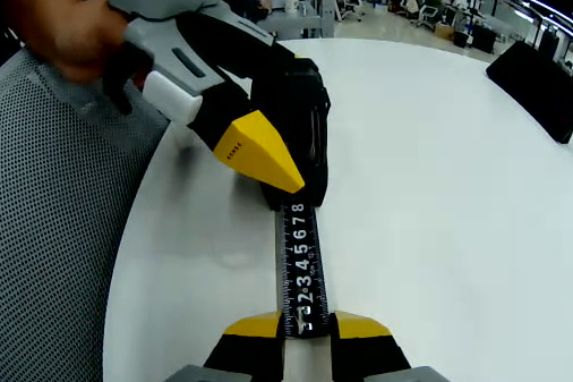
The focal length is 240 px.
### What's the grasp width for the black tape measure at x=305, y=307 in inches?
about 0.9 in

